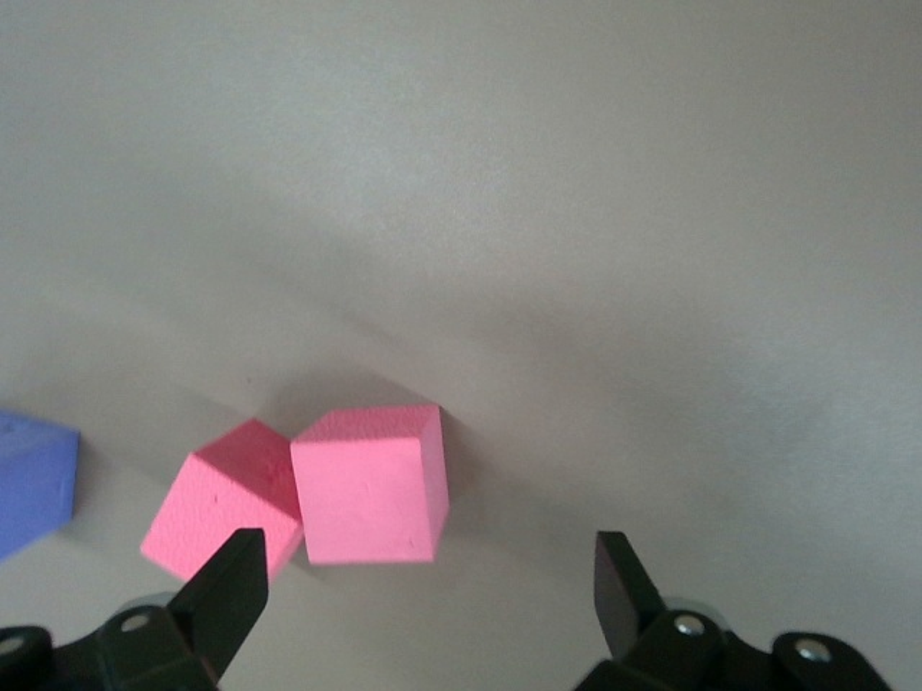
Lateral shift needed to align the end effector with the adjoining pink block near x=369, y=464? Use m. 0.03 m left
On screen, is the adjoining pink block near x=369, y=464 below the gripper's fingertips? no
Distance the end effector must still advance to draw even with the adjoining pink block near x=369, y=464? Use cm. 9 cm
